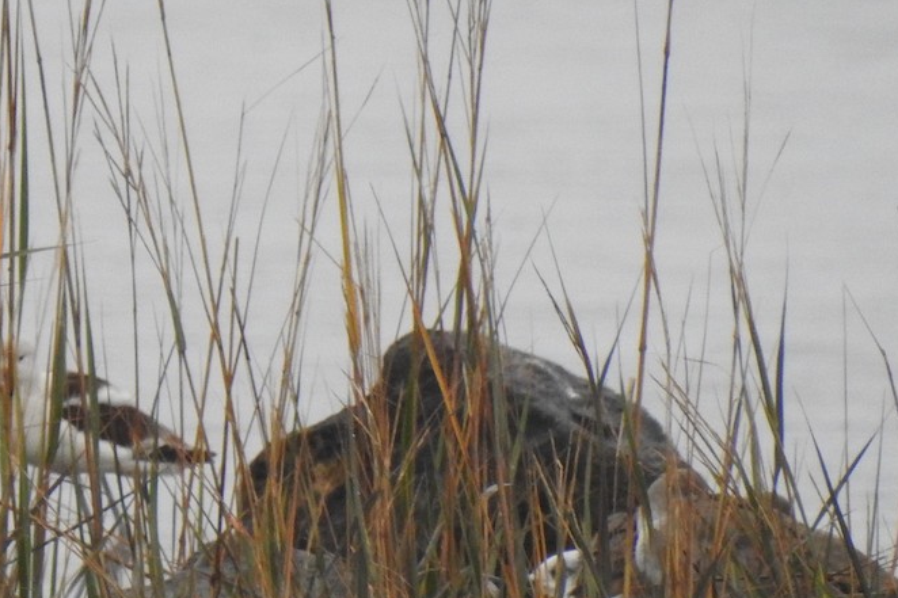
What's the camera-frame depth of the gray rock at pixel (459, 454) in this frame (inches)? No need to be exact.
approx. 151 in
